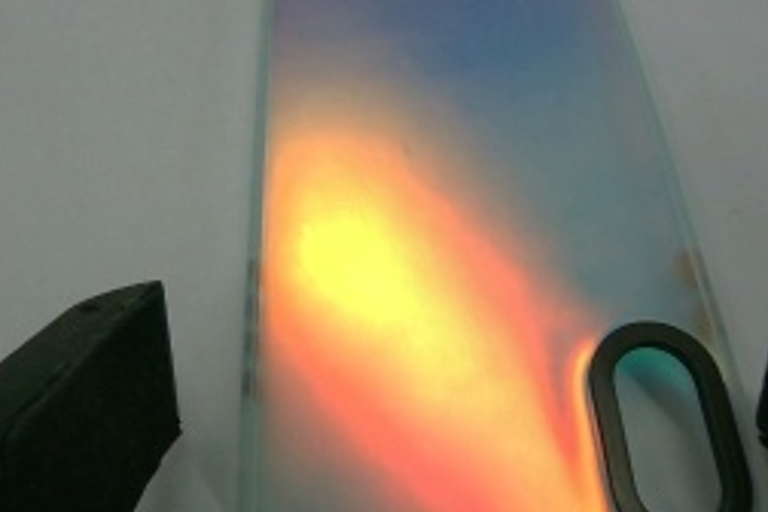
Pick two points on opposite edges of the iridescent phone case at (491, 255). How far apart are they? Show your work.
Actual span ≈ 7.9 cm
Edges: (254, 276), (689, 238)
Span in the image = √((689 - 254)² + (276 - 238)²) = 437 px
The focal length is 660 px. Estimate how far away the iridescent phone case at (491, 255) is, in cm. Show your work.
Distance from the camera = focal length · actual span / span in the image = 660 · 7.9 / 437 = 11.9 cm
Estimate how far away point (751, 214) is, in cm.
12.4
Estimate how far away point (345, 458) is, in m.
0.104
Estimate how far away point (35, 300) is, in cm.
12.0
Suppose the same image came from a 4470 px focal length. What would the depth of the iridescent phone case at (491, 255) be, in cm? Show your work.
Distance from the camera = focal length · actual span / span in the image = 4470 · 7.9 / 437 = 80.8 cm
